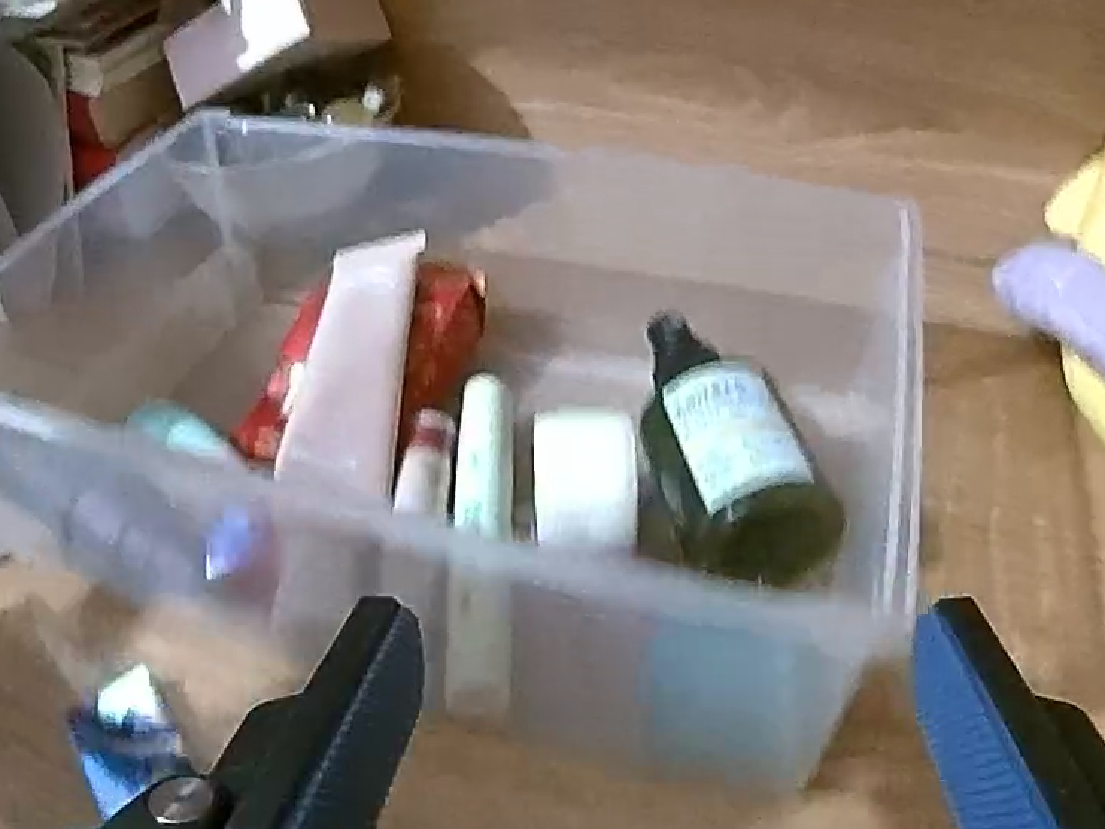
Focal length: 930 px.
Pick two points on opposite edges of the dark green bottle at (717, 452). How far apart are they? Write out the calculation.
Physical span ≈ 3.9 cm
Opposite edges: (657, 486), (788, 413)
Span in the image = sqrt((788 - 657)^2 + (486 - 413)^2) = 150 px
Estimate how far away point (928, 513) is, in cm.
26.8
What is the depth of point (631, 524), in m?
0.22
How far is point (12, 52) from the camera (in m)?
0.28
